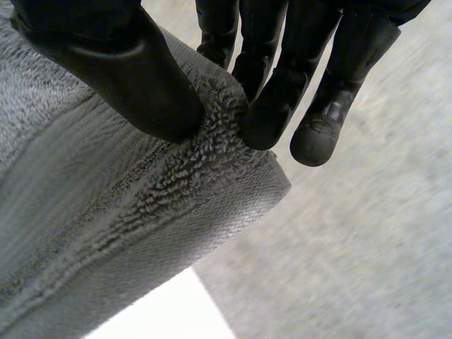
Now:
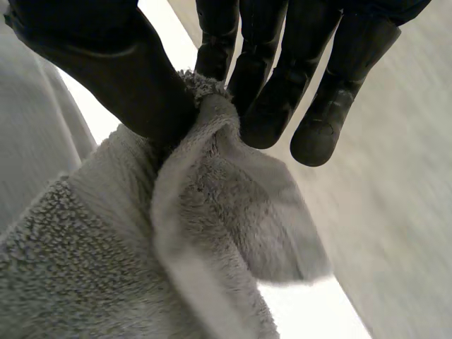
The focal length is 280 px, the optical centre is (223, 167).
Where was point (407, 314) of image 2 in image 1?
[248, 303]
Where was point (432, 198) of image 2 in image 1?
[258, 219]
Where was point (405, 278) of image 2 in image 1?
[246, 277]
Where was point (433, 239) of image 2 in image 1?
[260, 247]
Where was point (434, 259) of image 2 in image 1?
[261, 261]
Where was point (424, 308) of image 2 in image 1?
[257, 296]
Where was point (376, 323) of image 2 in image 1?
[230, 313]
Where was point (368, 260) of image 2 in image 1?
[222, 267]
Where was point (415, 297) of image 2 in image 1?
[252, 290]
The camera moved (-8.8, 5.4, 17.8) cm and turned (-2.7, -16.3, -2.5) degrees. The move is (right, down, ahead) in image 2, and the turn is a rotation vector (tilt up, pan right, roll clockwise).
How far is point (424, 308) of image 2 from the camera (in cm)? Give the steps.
In image 1: (257, 296)
Lens distortion: small
Without the rotation = (257, 296) rotated by (2.7, 16.3, 2.5) degrees = (335, 293)
Disparity in x = 335 - 424 = -89 px
Pixels from centre = 335 - 223 = 112 px
Depth = (focal length * move right - pixels from centre * move ahead) / disparity = (280 * (-8.8) - 112 * 17.8) / (-89) = (-2464 - 1993.6) / (-89) = -4457.6 / (-89) = 50.1 cm
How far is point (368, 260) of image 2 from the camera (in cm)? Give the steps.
In image 1: (222, 267)
Lens distortion: small
Without the rotation = (222, 267) rotated by (2.7, 16.3, 2.5) degrees = (299, 257)
Disparity in x = 299 - 368 = -69 px
Pixels from centre = 299 - 223 = 76 px
Depth = (focal length * move right - pixels from centre * move ahead) / disparity = (280 * (-8.8) - 76 * 17.8) / (-69) = (-2464 - 1352.8) / (-69) = -3816.8 / (-69) = 55.3 cm
